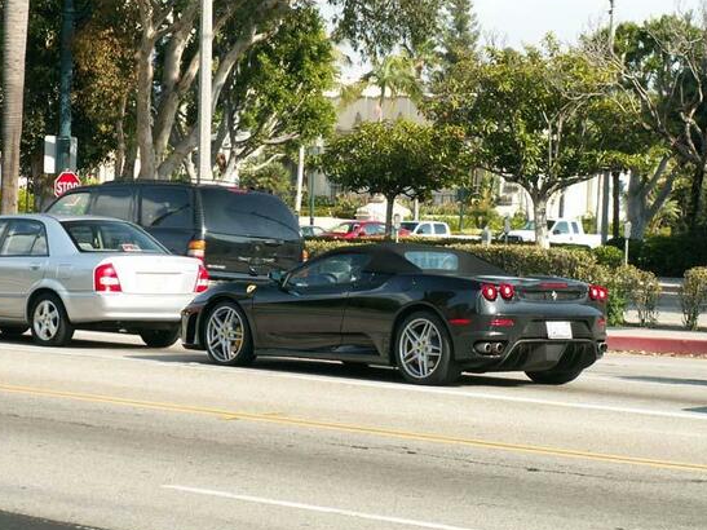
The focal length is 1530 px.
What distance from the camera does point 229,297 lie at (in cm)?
1627

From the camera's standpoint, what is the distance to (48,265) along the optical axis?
60.0 feet

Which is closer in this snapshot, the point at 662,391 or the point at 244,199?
the point at 662,391

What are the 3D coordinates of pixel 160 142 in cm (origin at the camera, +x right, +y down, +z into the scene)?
(-497, -315, 3955)

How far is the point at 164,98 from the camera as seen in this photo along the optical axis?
3902 cm

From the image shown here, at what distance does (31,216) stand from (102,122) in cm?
2265

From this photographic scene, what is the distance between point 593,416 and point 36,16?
102ft

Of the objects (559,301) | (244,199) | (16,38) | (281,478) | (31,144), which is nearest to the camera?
(281,478)

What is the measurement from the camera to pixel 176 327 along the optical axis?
18.8m

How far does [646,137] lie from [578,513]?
3892cm

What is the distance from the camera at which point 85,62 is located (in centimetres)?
3775

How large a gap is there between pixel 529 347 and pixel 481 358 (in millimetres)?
532

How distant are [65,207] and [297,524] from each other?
50.2 ft

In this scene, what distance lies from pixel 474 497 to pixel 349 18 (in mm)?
32072

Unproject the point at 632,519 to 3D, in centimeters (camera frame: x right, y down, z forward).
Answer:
(154, 140, 844)

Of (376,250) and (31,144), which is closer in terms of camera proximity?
(376,250)

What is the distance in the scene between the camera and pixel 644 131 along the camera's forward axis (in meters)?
45.9

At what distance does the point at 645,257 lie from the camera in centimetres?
4794

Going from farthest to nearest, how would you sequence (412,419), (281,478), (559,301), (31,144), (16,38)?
1. (31,144)
2. (16,38)
3. (559,301)
4. (412,419)
5. (281,478)

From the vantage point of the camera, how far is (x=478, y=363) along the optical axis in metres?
14.1

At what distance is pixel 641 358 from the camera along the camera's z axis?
20377 millimetres

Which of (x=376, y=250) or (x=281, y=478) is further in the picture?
(x=376, y=250)

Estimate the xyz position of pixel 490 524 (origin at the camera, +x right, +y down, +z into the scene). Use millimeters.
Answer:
(738, 1397, 8253)
